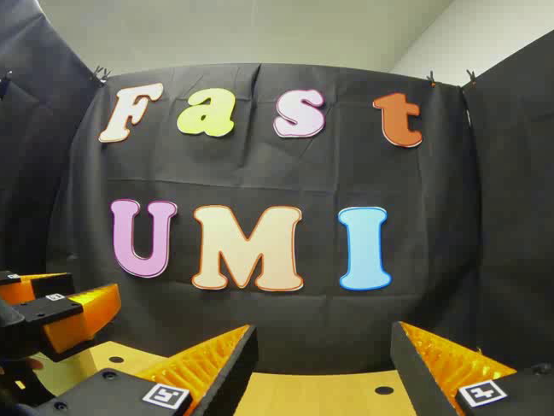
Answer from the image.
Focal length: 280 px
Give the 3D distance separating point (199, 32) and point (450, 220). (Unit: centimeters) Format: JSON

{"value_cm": 220.2}

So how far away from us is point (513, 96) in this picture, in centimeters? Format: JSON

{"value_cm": 66.6}

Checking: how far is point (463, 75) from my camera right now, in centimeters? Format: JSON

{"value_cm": 106.6}

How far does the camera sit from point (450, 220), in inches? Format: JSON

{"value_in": 32.0}

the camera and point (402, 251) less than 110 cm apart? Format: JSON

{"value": true}

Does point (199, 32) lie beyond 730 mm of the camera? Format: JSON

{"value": true}

